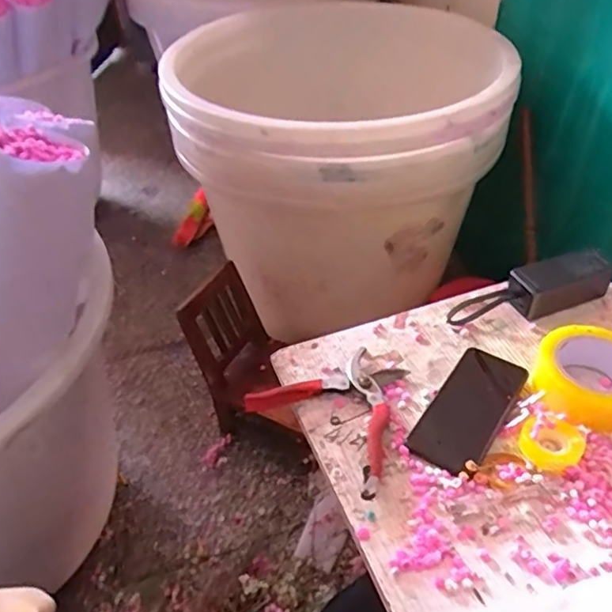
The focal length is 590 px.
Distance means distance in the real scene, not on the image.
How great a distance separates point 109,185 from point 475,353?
6.811ft

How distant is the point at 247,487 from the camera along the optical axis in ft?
4.219

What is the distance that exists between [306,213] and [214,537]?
0.677 meters

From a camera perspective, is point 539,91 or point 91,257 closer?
point 91,257

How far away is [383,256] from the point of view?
119.1cm

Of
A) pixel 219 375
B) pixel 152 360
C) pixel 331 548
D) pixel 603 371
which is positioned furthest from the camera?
pixel 152 360

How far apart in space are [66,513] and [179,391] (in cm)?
45.6

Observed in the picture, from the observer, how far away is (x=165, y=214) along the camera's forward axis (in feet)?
7.474

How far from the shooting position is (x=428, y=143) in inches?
39.89

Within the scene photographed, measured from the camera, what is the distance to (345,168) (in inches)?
39.63

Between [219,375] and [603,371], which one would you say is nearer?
[603,371]

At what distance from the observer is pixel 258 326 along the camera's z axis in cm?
143.1

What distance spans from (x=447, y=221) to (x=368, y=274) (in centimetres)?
20.2

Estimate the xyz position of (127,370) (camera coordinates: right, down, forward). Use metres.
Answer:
(-0.472, 0.171, 1.562)

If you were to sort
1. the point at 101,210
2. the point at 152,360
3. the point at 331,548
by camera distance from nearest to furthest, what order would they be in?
the point at 331,548 < the point at 152,360 < the point at 101,210

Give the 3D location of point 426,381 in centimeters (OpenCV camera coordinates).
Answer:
(14.1, 8.8, 68.4)

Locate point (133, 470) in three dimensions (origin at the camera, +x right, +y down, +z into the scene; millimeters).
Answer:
(-395, 375, 1350)

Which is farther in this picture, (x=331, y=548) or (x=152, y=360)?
(x=152, y=360)

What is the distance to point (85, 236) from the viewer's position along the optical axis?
2.488 ft

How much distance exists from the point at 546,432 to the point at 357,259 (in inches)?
25.35

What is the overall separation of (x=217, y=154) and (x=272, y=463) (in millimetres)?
678

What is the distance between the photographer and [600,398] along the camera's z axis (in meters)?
0.618

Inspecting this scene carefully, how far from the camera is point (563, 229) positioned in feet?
4.240
